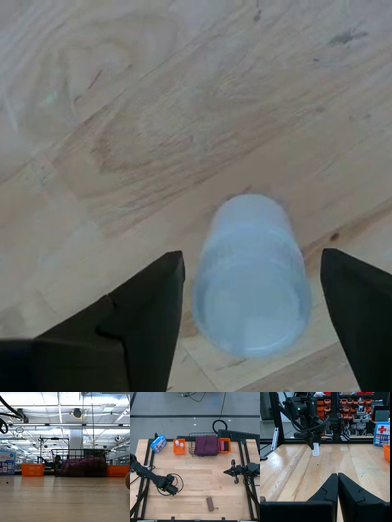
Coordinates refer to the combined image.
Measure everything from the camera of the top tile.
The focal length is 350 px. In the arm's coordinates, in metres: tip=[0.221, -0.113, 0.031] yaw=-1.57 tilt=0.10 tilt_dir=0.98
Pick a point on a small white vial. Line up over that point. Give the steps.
Small white vial: at (250, 278)
Where the gripper would land: (253, 260)
Gap right in the image: about -0.001 m
Gap up in the image: about 0.001 m
Image right, in the arm's axes = (cos(yaw), sin(yaw)) = (cos(-1.57), sin(-1.57)) = (0.001, -1.000)
Image up, in the arm's axes = (-sin(yaw), cos(yaw)) = (1.000, 0.001)
Move = gap right * image right + gap up * image up = -0.001 * (0.001, -1.000) + 0.001 * (1.000, 0.001) = (0.001, 0.001) m
New position = tip + move = (0.221, -0.113) + (0.001, 0.001) = (0.222, -0.112) m
Length of the move = sqrt(0.001^2 + 0.001^2) = 0.001 m
Lined up before moving (within 0.02 m)? 0.001 < 0.02, so yes
